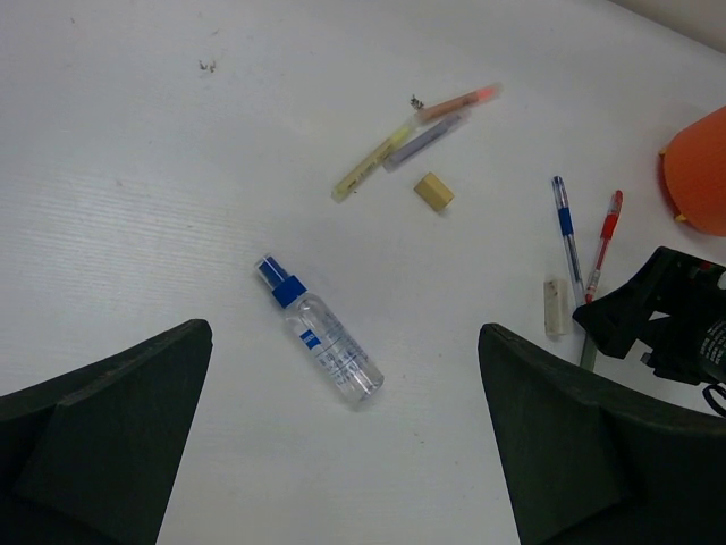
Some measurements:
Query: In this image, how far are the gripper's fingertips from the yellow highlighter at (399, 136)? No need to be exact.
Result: 31 cm.
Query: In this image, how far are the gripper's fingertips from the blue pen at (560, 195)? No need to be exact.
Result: 40 cm.
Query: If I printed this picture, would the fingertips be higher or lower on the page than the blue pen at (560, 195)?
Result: Lower.
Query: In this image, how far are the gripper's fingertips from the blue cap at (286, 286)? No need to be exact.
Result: 19 cm.
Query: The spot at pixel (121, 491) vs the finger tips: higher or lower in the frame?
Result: Lower.
